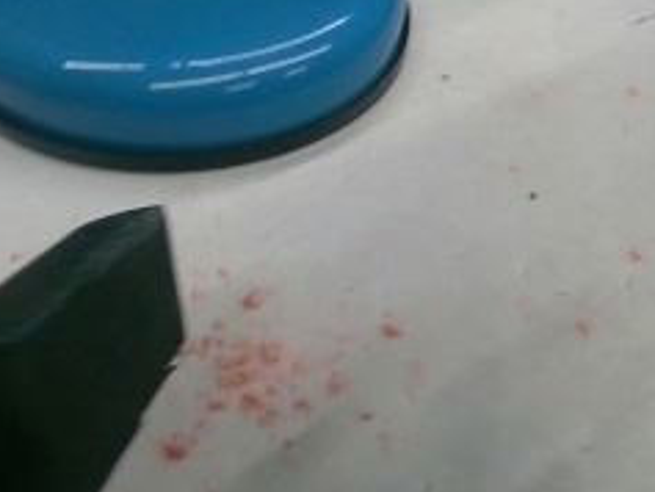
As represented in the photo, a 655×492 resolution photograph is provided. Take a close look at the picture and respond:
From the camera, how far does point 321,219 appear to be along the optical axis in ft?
0.508

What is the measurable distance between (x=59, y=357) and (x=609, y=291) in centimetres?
12.2

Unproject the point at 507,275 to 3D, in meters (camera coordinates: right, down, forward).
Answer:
(0.044, 0.007, 0.143)

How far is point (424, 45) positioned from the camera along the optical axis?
20.3 cm

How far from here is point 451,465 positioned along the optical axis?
114 mm

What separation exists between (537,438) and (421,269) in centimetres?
4.8

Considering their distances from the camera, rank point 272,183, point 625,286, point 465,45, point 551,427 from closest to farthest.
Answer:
1. point 551,427
2. point 625,286
3. point 272,183
4. point 465,45

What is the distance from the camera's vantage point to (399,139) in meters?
0.174

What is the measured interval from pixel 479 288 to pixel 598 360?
1.25 inches

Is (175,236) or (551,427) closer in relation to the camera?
(551,427)

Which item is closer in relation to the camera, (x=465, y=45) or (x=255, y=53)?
(x=255, y=53)

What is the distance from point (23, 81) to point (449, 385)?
0.127 meters

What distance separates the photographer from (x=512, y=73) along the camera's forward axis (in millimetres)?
194

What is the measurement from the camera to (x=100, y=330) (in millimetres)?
71

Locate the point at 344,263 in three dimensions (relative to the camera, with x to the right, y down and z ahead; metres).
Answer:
(0.004, 0.004, 0.146)

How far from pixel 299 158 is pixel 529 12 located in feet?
0.374

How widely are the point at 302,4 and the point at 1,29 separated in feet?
0.251

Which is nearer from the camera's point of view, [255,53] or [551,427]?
[551,427]

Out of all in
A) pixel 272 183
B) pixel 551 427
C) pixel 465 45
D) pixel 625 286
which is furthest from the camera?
pixel 465 45

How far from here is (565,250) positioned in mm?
148

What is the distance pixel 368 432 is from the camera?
0.119 meters

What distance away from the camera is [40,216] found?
156 mm

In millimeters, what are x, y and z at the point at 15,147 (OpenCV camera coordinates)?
(-82, -26, 171)
